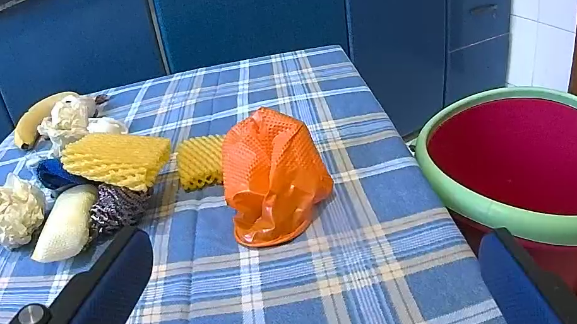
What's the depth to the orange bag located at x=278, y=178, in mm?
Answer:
That's 265 mm.
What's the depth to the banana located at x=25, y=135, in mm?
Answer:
That's 415 mm.
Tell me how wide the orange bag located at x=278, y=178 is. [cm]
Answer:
Roughly 7.5 cm.
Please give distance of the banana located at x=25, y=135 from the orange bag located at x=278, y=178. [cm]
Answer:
It comes to 40.0 cm.
